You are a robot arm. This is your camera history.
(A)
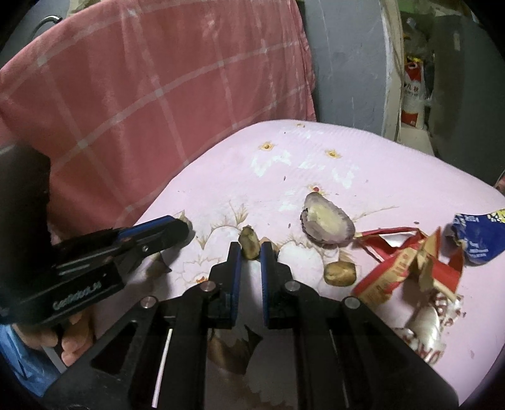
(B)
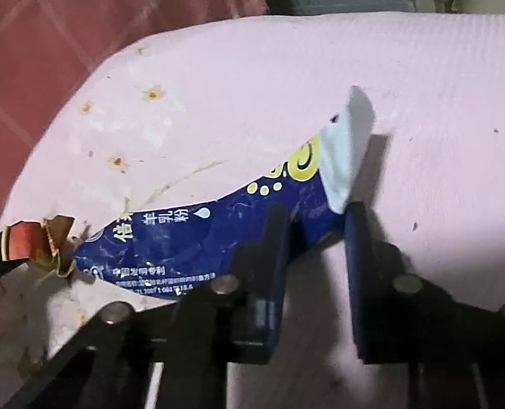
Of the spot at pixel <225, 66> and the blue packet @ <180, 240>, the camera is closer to the blue packet @ <180, 240>.
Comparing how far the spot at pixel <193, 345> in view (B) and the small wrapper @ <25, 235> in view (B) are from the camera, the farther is the small wrapper @ <25, 235> in view (B).
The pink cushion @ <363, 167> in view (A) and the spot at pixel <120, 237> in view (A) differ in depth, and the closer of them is the spot at pixel <120, 237> in view (A).
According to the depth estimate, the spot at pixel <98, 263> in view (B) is 5.9 inches from the camera.
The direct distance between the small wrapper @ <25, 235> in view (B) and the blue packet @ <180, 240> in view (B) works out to 3.2 inches.
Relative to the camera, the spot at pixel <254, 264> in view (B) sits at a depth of 3.7 inches.
